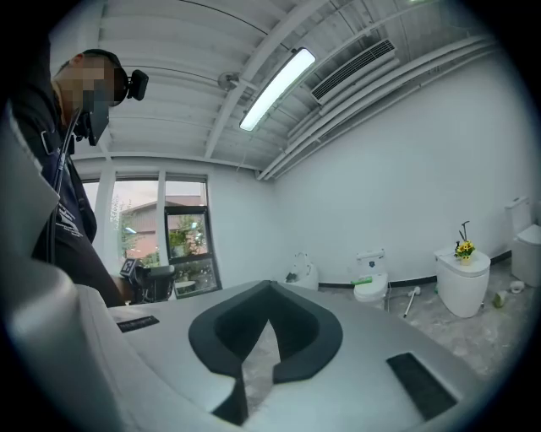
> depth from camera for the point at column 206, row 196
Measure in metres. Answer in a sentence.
Seen from the camera, the point at column 206, row 196 lies at a depth of 1.46 m.
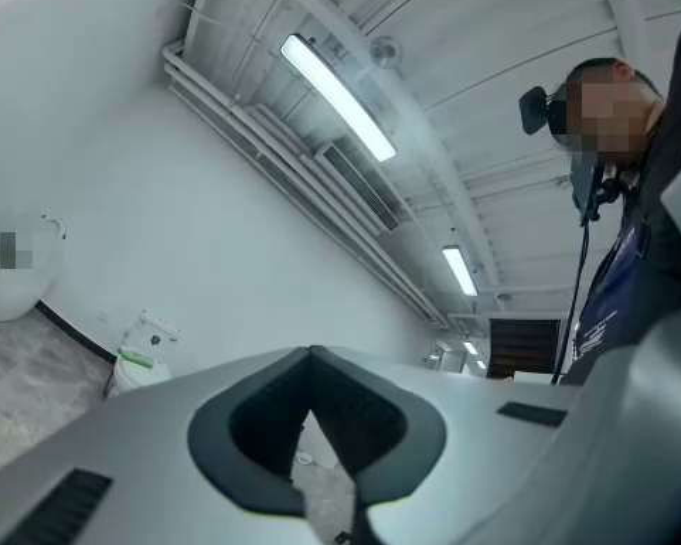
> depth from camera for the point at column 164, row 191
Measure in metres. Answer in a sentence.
Seen from the camera, the point at column 164, row 191 lies at a depth of 1.07 m.
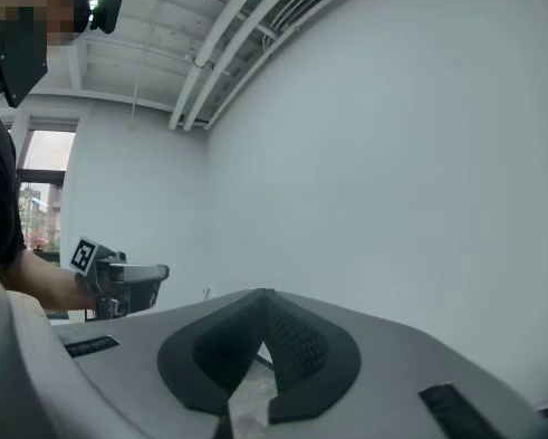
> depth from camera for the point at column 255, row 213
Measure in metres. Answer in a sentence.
Seen from the camera, the point at column 255, row 213 lies at a depth of 1.04 m.
